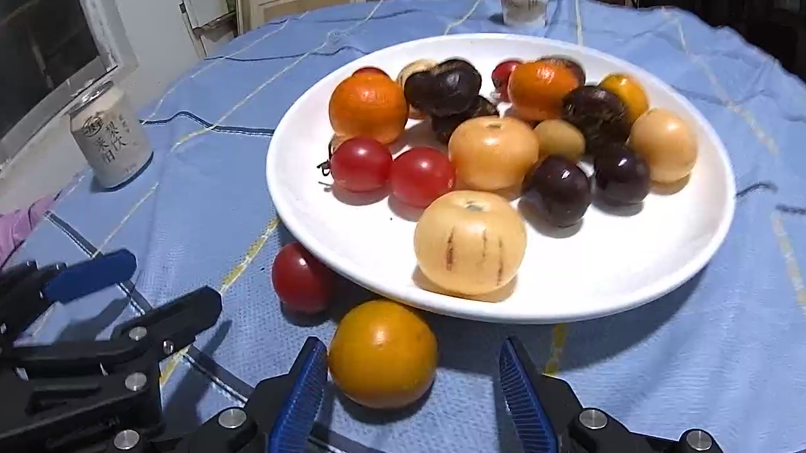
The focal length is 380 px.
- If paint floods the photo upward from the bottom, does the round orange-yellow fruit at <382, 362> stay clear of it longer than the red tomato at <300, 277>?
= no
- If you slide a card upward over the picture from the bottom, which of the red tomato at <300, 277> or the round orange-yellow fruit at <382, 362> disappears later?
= the red tomato
